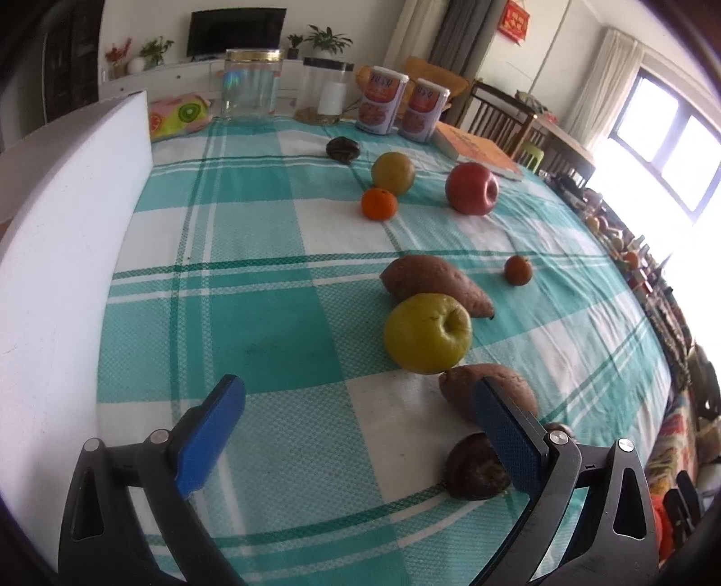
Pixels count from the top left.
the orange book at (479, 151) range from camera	468 mm.
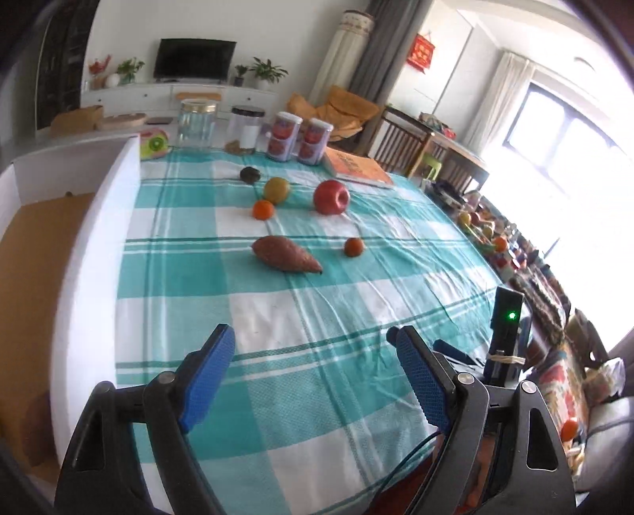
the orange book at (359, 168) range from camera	653 mm.
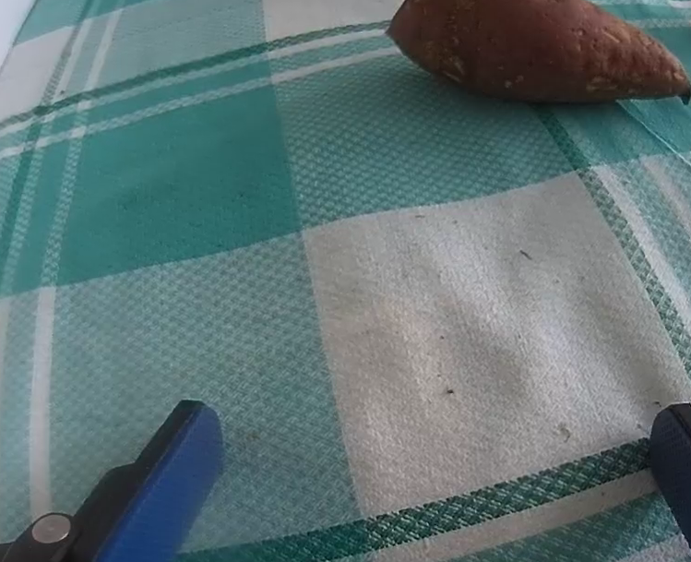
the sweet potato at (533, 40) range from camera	145 mm.
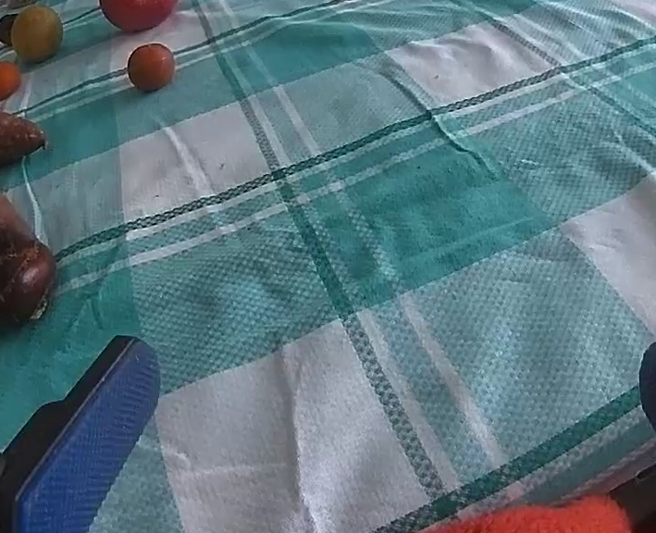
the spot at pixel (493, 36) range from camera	327 mm.
